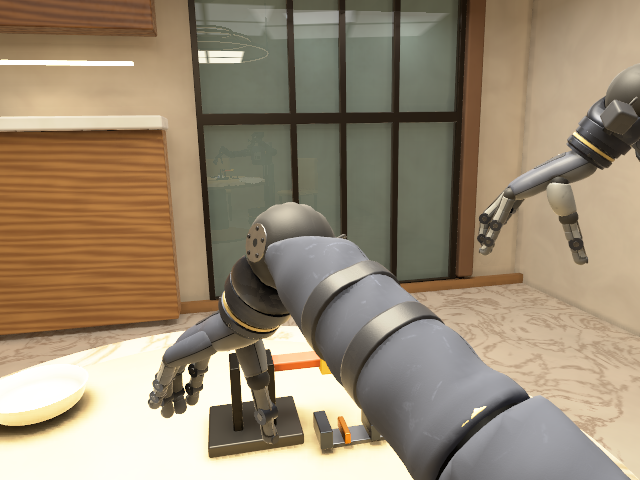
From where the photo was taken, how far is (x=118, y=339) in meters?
3.077

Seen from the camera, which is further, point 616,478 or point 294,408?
point 294,408

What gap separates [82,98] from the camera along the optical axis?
10.481ft

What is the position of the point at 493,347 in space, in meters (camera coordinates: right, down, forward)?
(1.060, 0.657, 2.845)

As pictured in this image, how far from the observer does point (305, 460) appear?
708mm

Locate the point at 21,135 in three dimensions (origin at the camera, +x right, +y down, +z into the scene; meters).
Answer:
(-1.824, -0.639, 2.846)

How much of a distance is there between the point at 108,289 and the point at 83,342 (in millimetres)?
369

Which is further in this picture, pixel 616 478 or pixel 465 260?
pixel 465 260

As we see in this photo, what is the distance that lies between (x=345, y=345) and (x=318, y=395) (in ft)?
2.177

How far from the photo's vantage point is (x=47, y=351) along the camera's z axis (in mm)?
2919

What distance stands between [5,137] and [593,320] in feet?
13.138

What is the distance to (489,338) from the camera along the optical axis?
297.3cm

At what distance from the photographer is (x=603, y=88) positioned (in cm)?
310.2

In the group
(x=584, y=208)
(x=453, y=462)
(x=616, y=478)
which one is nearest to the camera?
(x=616, y=478)

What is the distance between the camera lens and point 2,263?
2.967 m

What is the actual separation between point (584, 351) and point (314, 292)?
3000 millimetres

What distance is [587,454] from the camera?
185 millimetres

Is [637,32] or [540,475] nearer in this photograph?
[540,475]

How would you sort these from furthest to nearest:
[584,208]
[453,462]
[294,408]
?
[584,208] > [294,408] > [453,462]

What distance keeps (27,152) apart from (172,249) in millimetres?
1046

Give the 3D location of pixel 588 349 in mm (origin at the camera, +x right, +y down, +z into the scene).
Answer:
(1610, 656, 2792)

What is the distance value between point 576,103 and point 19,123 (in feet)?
11.971

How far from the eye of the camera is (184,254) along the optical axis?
3.551 meters
